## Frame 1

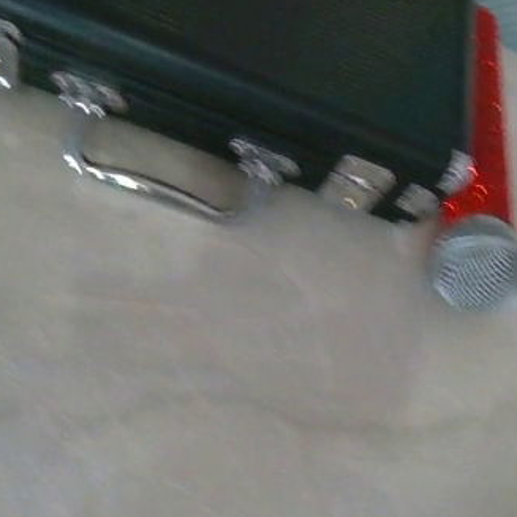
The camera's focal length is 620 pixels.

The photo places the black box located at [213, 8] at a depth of 31.0 centimetres.
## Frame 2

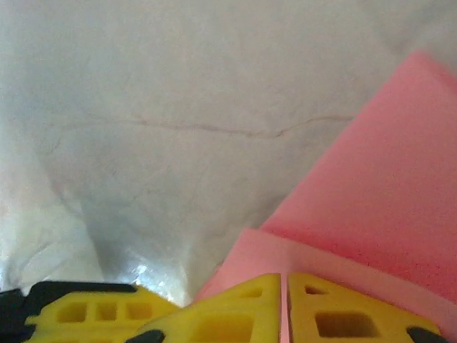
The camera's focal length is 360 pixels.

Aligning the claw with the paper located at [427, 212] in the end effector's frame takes 2.9 centimetres right and 3.1 centimetres up.
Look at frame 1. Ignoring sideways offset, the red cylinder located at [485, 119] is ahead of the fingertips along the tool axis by 31.3 centimetres.
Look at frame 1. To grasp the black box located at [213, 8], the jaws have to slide left.
